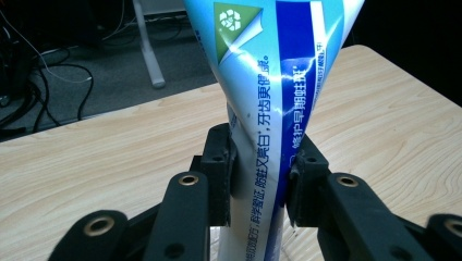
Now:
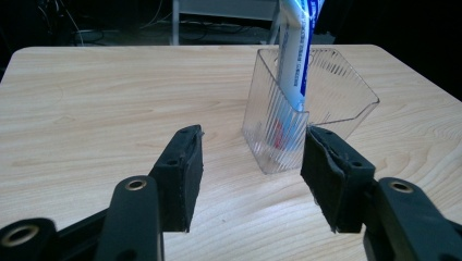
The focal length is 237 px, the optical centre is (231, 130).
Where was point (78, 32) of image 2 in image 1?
[40, 55]
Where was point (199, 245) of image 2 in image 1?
out of view
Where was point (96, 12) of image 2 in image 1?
[54, 30]
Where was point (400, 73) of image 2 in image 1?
[396, 86]
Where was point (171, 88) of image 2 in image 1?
[89, 200]
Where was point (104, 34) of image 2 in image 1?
[69, 52]
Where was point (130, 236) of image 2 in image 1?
on the gripper
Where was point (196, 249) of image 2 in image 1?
out of view
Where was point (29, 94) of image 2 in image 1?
out of view
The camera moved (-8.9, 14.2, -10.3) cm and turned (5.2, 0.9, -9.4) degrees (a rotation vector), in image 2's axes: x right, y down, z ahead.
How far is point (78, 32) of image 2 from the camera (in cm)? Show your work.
Match in image 1: (40, 55)
Lens distortion: small
Corrected for the turn = (40, 55) rotated by (-5.2, -0.9, 9.4) degrees = (53, 48)
Parallax in x = 53 - 78 = -25 px
Pixels from centre = 53 - 231 = -178 px
Depth = (focal length · move right - pixels from centre · move ahead) / parallax = (237 · (-8.9) - (-178) · (-10.3)) / (-25) = (-2109.3 - 1833.4) / (-25) = -3942.7 / (-25) = 157.7 cm
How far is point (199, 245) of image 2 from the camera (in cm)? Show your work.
Match in image 1: out of view, so can't triangulate
Depth by eye ≈ 21.6 cm
